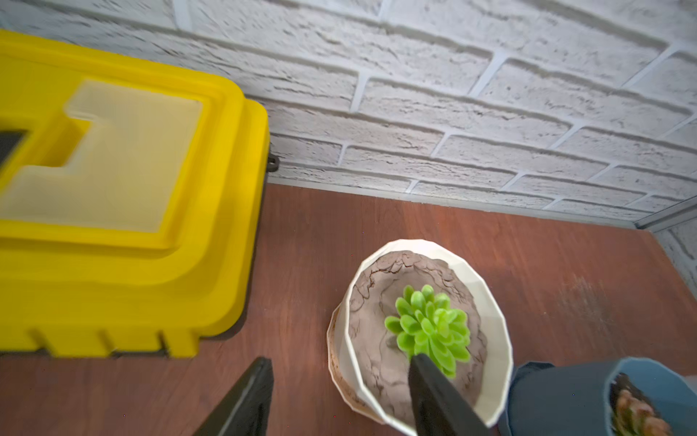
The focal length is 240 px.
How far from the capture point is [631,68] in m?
0.270

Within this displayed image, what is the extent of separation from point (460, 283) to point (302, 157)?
0.260m

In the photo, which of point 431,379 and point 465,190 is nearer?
point 431,379

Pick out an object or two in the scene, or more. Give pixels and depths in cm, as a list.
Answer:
- sandy-soil pot (500, 350): 20.7 cm

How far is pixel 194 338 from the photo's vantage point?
14.0cm

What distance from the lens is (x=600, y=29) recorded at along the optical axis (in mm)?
238

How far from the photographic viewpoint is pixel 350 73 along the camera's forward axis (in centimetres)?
26.4

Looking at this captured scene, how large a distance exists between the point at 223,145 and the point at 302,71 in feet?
0.479

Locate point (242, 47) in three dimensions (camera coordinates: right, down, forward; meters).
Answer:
(-0.098, -0.163, 0.239)

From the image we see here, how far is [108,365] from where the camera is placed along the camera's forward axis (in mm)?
232

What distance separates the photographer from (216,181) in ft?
0.494

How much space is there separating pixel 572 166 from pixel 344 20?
0.423 meters

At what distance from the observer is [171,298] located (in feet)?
0.421

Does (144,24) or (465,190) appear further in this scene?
(465,190)

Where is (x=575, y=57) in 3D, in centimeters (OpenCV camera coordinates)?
(24.6, -16.6, 25.8)

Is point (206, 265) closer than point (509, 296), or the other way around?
point (206, 265)

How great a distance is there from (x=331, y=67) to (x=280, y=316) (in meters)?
0.265

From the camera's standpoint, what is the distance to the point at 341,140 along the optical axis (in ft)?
1.107
